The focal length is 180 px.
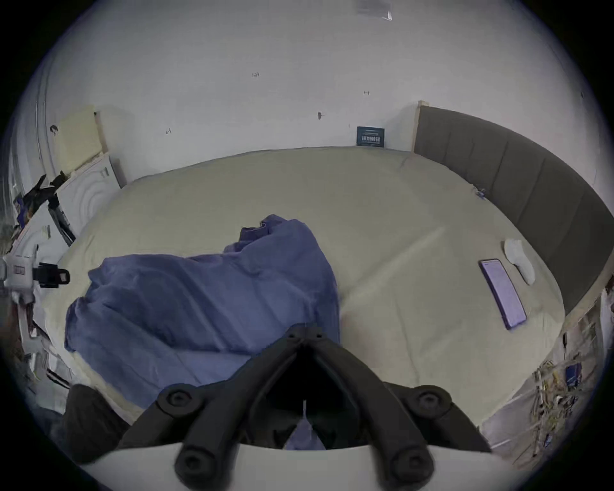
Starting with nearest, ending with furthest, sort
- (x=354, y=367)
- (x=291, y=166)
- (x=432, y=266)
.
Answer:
(x=354, y=367)
(x=432, y=266)
(x=291, y=166)

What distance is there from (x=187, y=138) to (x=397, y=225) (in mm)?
1254

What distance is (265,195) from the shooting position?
1.591ft

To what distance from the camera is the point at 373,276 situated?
27.4 centimetres

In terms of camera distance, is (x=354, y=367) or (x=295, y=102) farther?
(x=295, y=102)

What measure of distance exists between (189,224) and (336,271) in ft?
1.246

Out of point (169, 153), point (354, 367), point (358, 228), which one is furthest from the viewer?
point (169, 153)

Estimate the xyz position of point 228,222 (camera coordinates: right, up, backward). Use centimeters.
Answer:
(-18.5, 5.5, -39.9)

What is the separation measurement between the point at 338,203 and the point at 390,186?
19.8 cm

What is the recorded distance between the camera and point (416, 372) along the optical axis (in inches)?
6.43

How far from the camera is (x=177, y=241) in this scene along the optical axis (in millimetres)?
358

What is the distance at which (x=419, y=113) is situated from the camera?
29.12 inches

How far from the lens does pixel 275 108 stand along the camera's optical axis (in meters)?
0.810

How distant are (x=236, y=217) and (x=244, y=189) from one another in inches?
6.45

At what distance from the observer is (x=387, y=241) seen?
32.7 cm

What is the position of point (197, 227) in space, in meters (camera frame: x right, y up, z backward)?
(-0.270, 0.046, -0.393)

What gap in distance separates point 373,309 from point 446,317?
0.403ft

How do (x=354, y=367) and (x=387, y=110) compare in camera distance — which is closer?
(x=354, y=367)

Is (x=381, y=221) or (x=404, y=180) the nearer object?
(x=381, y=221)

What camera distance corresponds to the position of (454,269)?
266 mm

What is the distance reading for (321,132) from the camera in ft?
3.008

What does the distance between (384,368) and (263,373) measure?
0.187 m

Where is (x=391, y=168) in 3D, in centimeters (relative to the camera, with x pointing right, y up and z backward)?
(32.6, 29.6, -61.2)
